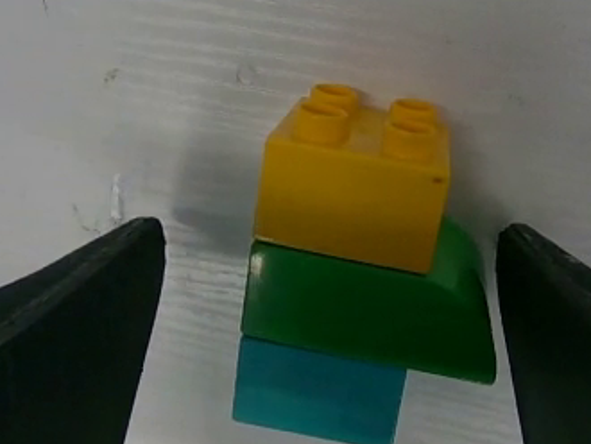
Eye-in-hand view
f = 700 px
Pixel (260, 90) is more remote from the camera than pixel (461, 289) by 0.023 meters.
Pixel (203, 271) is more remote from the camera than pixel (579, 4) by 0.038 meters.
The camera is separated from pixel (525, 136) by 0.137 meters.
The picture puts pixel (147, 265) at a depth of 0.144 meters.
